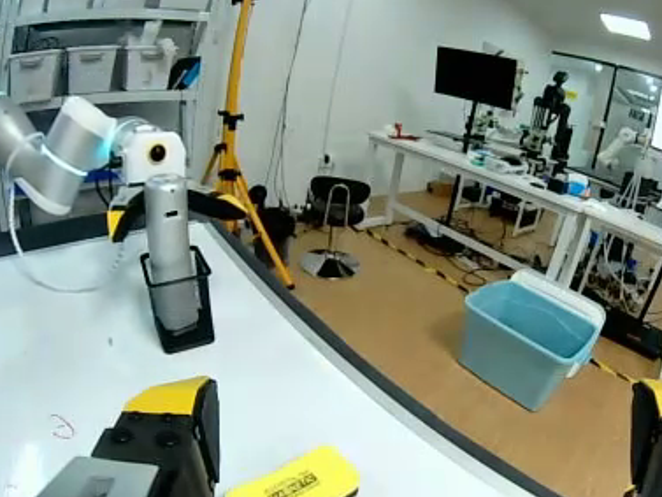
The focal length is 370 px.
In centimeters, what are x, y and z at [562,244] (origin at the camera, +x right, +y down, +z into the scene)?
(112.3, -0.6, 155.5)

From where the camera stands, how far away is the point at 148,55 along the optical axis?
1530 millimetres

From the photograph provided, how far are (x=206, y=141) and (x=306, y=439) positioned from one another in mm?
2406

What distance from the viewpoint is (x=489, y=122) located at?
329.7 cm

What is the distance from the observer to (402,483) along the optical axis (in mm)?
283

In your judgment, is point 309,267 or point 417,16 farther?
point 417,16

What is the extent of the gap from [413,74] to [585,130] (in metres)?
3.280

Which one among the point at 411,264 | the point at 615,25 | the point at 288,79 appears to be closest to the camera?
the point at 411,264

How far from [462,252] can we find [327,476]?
2.572 meters

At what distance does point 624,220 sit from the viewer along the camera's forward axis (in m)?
1.360

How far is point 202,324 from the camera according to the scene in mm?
428

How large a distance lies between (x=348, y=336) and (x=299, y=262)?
73.9 centimetres

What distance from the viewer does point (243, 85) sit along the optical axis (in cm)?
239.4

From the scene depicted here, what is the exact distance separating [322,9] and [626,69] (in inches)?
178.20

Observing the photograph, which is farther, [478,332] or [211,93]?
[211,93]

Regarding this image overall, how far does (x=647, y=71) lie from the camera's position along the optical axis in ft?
10.895

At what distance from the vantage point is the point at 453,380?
145.0 cm

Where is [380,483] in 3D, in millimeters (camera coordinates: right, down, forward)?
(31, 212, 284)

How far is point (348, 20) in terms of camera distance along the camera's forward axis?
2.597m

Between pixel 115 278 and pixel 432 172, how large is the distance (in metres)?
3.850

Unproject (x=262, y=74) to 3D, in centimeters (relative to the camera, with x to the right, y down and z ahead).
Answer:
(-55.0, -121.8, 244.0)

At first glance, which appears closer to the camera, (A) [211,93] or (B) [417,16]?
(A) [211,93]

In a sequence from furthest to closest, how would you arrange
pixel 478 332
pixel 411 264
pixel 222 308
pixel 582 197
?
pixel 411 264
pixel 582 197
pixel 478 332
pixel 222 308
